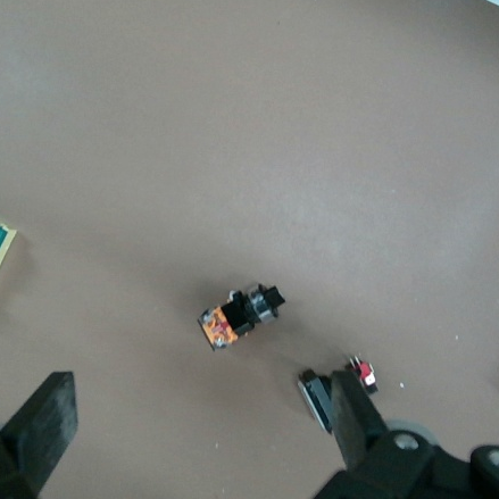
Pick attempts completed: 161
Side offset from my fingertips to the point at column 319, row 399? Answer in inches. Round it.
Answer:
Right 4 inches
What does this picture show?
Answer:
It shows a plain greyish-beige surface with a few small objects on it, including one with an orange patterned part and a black end, seen between the dark jaws of a gripper.
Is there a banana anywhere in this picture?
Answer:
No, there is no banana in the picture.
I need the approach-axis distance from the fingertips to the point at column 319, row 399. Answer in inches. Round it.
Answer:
8 inches
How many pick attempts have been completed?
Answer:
161 pick attempts
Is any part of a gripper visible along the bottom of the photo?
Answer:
Yes, dark gripper parts can be seen at the bottom.
